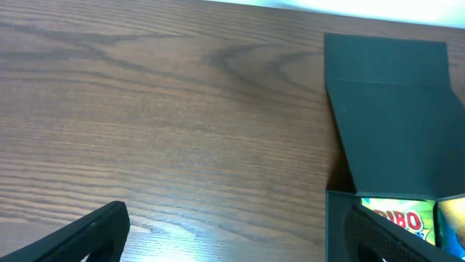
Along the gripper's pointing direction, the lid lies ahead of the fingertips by 240 millimeters.
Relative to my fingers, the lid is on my right.
